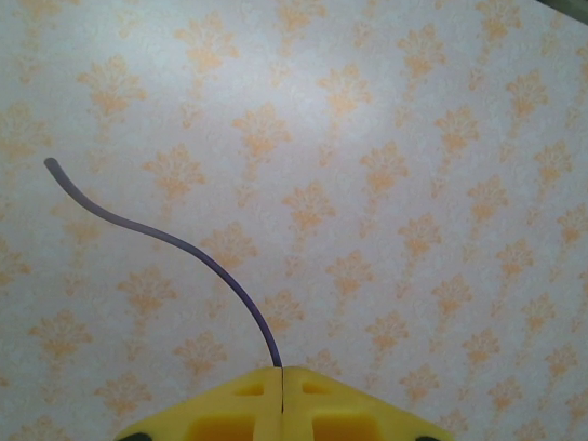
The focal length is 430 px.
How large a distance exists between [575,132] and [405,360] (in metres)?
0.347

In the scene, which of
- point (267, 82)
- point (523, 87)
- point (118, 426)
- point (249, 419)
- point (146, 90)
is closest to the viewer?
point (249, 419)

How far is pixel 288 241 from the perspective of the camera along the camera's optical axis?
0.457 metres

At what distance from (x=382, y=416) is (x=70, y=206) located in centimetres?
39.3

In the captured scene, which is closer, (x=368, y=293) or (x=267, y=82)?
(x=267, y=82)

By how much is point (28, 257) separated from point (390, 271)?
38.1cm

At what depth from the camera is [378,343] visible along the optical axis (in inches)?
20.32

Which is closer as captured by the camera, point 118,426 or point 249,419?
point 249,419

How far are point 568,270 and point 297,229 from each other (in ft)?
1.256

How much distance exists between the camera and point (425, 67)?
0.458 meters

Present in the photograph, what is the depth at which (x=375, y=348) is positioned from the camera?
51.7 centimetres

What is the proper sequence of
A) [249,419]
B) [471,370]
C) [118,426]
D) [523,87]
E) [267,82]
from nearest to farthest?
[249,419]
[267,82]
[118,426]
[523,87]
[471,370]

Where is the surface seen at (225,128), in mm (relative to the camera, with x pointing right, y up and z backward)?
(-67, 90, -414)

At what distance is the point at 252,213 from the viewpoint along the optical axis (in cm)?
43.9

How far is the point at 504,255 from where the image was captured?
53.9 cm

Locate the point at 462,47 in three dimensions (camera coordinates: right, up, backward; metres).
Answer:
(0.180, 0.186, -0.465)

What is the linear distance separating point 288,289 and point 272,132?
0.169 meters

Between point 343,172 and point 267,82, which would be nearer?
point 267,82

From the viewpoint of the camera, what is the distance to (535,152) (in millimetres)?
519

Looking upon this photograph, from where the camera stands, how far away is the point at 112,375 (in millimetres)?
433

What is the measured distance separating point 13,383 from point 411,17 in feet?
1.793

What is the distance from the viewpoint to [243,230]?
0.440 m

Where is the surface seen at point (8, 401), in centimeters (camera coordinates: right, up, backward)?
(-28.8, -18.2, -40.8)
